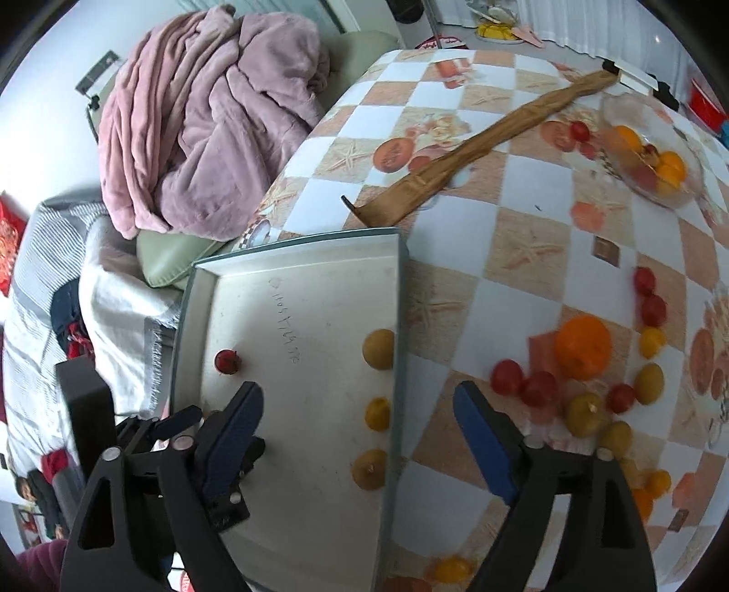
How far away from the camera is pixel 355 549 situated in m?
0.149

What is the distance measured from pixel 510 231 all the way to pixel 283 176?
24.5 centimetres

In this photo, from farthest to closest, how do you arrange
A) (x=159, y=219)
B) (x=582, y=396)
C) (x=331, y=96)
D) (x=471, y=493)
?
1. (x=331, y=96)
2. (x=159, y=219)
3. (x=471, y=493)
4. (x=582, y=396)

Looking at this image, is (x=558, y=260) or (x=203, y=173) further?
(x=203, y=173)

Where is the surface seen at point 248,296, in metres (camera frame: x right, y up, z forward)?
(-0.101, 0.013, 0.246)

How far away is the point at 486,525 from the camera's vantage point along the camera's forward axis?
0.420 feet

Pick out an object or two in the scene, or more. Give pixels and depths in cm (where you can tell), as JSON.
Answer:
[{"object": "orange-and-white checked cloth", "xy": [523, 218], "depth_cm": 17.9}, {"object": "long brown wooden back-scratcher", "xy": [479, 141], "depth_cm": 20.5}, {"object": "larger orange tangerine", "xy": [582, 347], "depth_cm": 11.7}, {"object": "clear bowl", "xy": [651, 159]}]

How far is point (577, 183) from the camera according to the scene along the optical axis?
16.5 centimetres

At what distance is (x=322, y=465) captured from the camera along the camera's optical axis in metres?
0.178

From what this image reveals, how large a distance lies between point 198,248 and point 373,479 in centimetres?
63.0

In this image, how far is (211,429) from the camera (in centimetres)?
7.5

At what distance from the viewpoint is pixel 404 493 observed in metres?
0.157

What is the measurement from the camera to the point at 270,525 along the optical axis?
17.6 centimetres

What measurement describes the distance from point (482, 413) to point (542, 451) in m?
0.026

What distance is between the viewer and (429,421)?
6.58 inches

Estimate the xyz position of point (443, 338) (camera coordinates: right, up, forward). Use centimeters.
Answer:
(5.7, -1.9, 18.0)

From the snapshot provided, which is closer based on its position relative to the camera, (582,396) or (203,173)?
(582,396)

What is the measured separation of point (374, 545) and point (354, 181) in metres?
0.310
